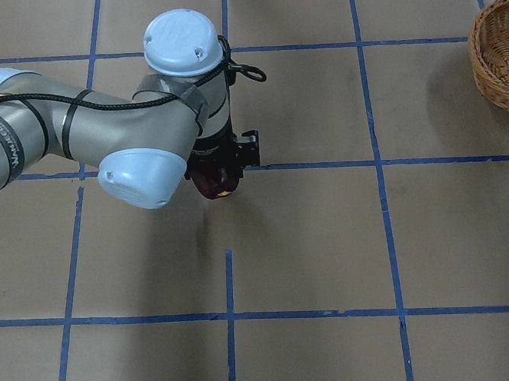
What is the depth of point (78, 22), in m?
1.031
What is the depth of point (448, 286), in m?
0.786
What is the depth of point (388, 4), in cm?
100.2
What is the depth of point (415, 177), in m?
0.863
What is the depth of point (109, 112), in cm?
51.6
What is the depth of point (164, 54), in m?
0.518
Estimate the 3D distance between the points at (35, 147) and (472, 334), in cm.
63.9
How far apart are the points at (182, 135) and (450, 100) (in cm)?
58.7
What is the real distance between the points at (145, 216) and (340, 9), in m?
0.529
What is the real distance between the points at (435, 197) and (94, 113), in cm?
57.3
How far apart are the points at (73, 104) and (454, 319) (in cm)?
60.6
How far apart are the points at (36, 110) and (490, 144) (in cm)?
71.8
